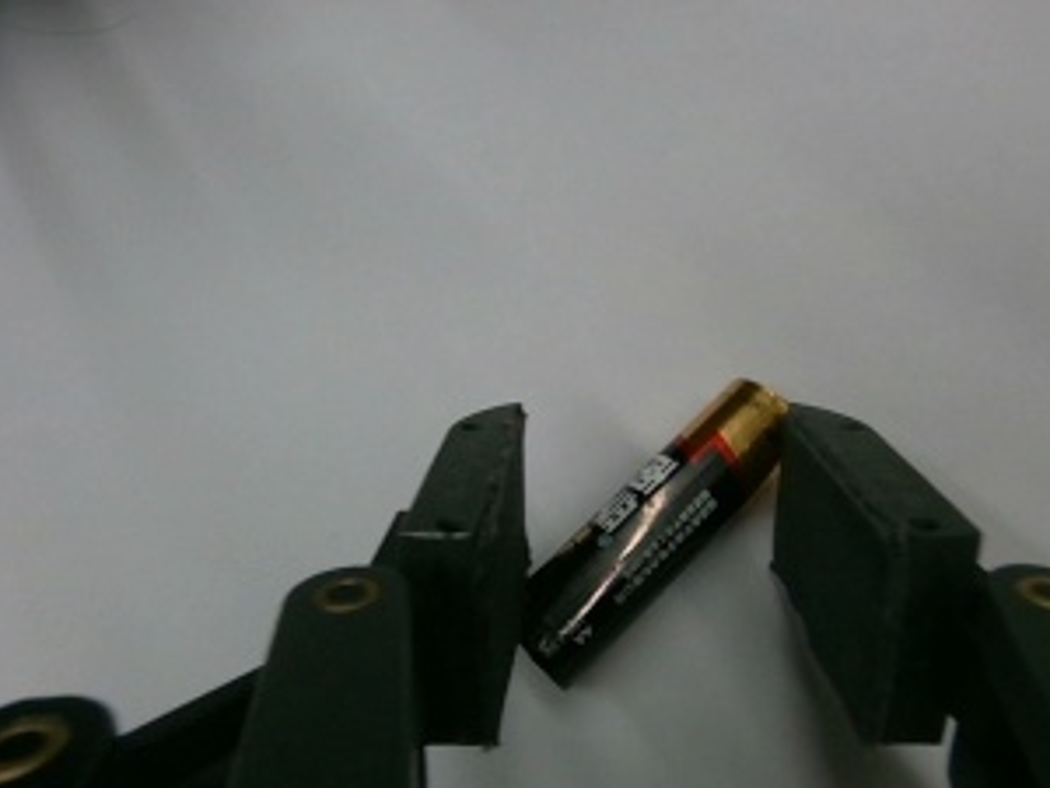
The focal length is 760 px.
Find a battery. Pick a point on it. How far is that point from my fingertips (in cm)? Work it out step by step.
Where the fingertips would meet: pixel (650, 464), depth ≈ 11.2 cm
Battery: pixel (631, 551), depth ≈ 9.9 cm
Ahead = object depth - fingertip depth = 9.9 - 11.2 = -1.3 cm
Right of the fingertips ≈ -0.3 cm
Down from the fingertips ≈ 1.1 cm
Straight-line distance = sqrt(ahead^2 + right^2 + down^2) = sqrt((-1.3)^2 + (-0.3)^2 + 1.1^2) = 1.7 cm
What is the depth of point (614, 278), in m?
0.135
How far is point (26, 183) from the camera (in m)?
0.165
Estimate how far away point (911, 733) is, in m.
0.072
